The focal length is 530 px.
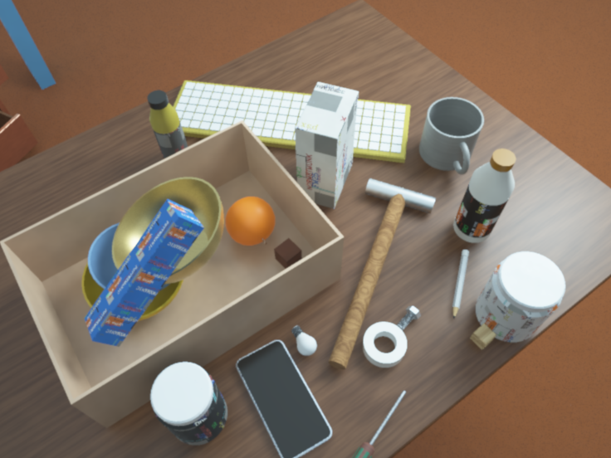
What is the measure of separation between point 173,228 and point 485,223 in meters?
0.45

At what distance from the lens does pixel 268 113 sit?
0.97 m

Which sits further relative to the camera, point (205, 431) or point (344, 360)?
point (344, 360)

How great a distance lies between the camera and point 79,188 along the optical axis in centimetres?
90.4

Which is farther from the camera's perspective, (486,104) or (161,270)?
(486,104)

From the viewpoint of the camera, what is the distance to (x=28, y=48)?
1.82m

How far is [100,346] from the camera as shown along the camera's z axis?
2.459 ft

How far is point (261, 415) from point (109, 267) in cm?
30.0

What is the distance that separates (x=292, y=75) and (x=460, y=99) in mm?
334

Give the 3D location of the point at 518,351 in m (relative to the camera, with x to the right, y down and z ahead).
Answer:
(0.295, 0.169, 0.741)

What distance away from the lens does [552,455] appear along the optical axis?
1.26m

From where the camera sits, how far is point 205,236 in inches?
29.74

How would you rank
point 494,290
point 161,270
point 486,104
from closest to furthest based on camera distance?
point 161,270, point 494,290, point 486,104

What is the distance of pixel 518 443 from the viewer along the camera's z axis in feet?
4.18

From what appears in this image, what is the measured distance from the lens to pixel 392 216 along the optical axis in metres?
0.83

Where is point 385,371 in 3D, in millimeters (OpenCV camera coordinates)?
(109, 194, 727)

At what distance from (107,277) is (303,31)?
0.67 metres

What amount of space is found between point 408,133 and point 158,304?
1.716 ft

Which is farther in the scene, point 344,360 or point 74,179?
point 74,179

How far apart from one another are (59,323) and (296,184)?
15.48 inches

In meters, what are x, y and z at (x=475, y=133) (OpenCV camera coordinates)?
(0.269, -0.151, 0.846)

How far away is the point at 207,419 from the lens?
609 mm

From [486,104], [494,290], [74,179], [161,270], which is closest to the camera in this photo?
[161,270]
